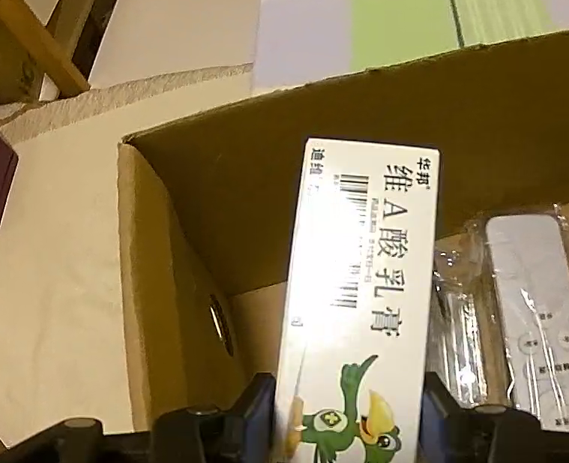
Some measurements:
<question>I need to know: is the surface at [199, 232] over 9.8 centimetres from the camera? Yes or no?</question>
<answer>Yes</answer>
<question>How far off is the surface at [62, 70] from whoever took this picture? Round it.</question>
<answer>87 centimetres</answer>
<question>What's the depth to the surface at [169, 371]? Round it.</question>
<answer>15 centimetres</answer>
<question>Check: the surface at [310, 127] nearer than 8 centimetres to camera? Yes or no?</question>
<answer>No</answer>
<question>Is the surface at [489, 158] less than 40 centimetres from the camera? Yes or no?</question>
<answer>Yes</answer>
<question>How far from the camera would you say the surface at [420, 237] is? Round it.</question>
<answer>15 centimetres</answer>
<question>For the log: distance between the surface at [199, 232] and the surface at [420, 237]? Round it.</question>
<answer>11 centimetres</answer>
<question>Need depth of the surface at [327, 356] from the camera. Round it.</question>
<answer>14 centimetres</answer>
